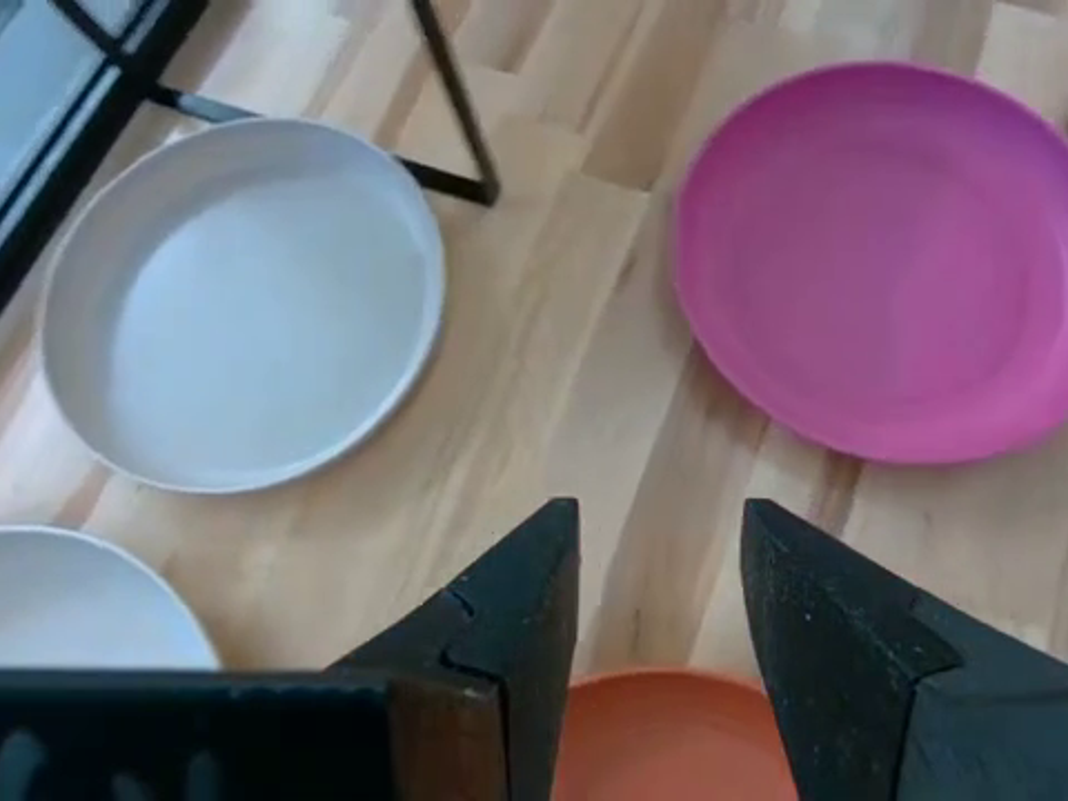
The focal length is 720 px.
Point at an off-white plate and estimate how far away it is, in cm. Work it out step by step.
Location: (241, 308)
Edges: (55, 399), (429, 212)
Size in pixels = √((429 - 55)² + (399 - 212)²) = 418 px
Real size ≈ 18.6 cm
Depth = focal length × real size / size in pixels = 720 × 18.6 / 418 = 32.0 cm
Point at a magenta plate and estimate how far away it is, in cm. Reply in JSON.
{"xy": [900, 232], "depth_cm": 34.2}
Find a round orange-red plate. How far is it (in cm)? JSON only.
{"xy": [668, 733], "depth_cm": 27.6}
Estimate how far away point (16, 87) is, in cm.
150.4
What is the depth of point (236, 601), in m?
0.305
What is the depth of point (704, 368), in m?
0.328
